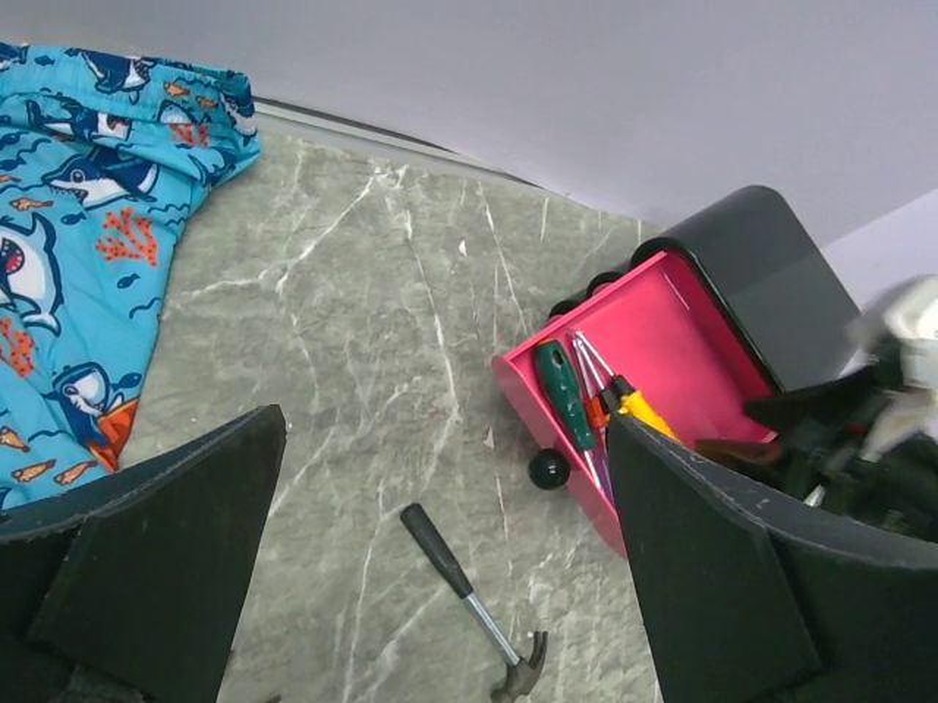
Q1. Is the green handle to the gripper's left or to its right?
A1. right

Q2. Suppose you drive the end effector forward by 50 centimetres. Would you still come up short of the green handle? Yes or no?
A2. no

